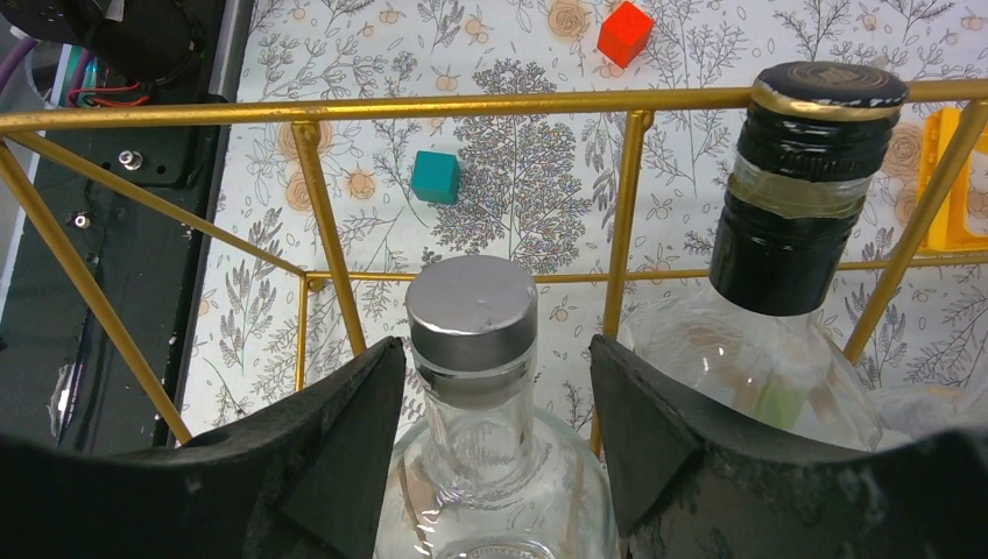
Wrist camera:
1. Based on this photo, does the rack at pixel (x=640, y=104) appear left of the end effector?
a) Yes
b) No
b
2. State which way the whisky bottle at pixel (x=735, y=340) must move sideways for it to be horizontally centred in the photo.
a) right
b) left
b
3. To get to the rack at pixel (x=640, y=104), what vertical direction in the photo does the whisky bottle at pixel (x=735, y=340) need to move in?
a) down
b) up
b
